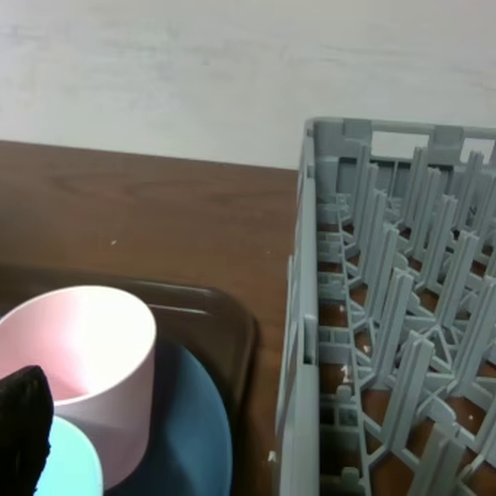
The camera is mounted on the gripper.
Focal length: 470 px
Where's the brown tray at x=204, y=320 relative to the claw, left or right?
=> Left.
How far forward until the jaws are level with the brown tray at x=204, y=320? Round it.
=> About 22 cm.
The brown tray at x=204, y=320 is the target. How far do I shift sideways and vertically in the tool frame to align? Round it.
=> 5 cm left / 14 cm down.
